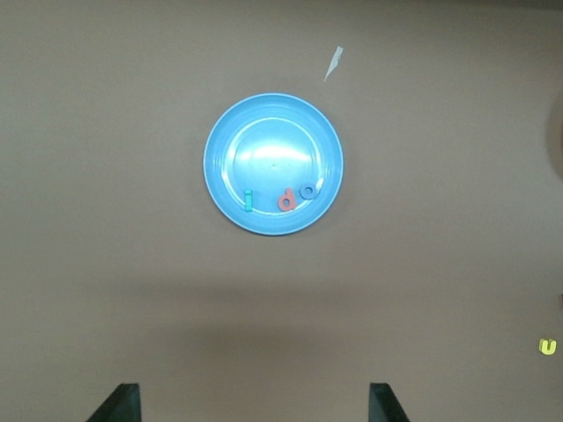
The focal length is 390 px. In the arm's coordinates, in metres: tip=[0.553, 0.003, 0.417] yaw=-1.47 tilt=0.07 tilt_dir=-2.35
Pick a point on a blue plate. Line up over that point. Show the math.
Blue plate: pixel (273, 164)
Going straight down, the gripper lands at: (261, 246)
Gap right in the image ~ 0.021 m
Gap up in the image ~ 0.119 m
Image right, in the arm's axes = (cos(yaw), sin(yaw)) = (cos(-1.47), sin(-1.47)) = (0.101, -0.995)
Image up, in the arm's axes = (-sin(yaw), cos(yaw)) = (0.995, 0.101)
Move = gap right * image right + gap up * image up = 0.021 * (0.101, -0.995) + 0.119 * (0.995, 0.101) = (0.121, -0.009) m
New position = tip + move = (0.553, 0.003) + (0.121, -0.009) = (0.674, -0.006) m
Distance to move = sqrt(0.121**2 + (-0.009)**2) = 0.121 m
Lined up before moving (within 0.02 m)? 0.121 >= 0.02, so no
